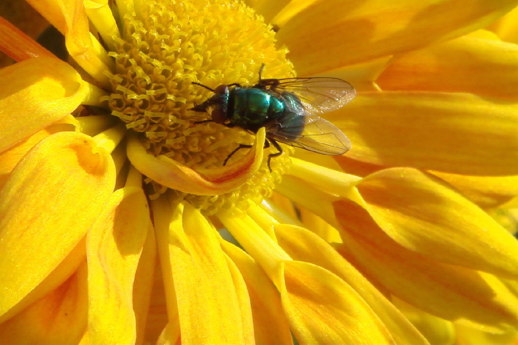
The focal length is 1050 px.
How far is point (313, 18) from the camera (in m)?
0.08
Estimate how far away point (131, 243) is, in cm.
6.4
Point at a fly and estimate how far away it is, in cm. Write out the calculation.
Position in the image: (282, 111)
Opposite edges: (191, 109), (349, 101)
Span in pixels = √((349 - 191)² + (109 - 101)²) = 158 px
Real span ≈ 1.1 cm
Depth = focal length × real span / span in pixels = 1050 × 1.1 / 158 = 7.3 cm
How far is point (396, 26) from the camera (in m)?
0.07
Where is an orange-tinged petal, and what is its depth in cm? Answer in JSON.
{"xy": [32, 225], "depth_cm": 5.6}
